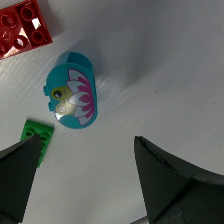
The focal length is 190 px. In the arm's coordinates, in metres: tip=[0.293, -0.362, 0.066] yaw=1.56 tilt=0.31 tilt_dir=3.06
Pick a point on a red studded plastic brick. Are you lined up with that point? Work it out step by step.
Red studded plastic brick: at (4, 30)
Where the gripper would land: (87, 121)
Gap right in the picture: about -0.061 m
Gap up in the picture: about 0.073 m
Picture right, in the arm's axes = (cos(yaw), sin(yaw)) = (cos(1.56), sin(1.56)) = (0.011, 1.000)
Picture up, in the arm's axes = (-sin(yaw), cos(yaw)) = (-1.000, 0.011)
Move = gap right * picture right + gap up * picture up = -0.061 * (0.011, 1.000) + 0.073 * (-1.000, 0.011) = (-0.074, -0.060) m
Goal = tip + move = (0.293, -0.362) + (-0.074, -0.060) = (0.219, -0.422) m
Distance to move = sqrt((-0.074)^2 + (-0.060)^2) = 0.095 m
Lined up (within 0.02 m)? 0.095 >= 0.02, so no
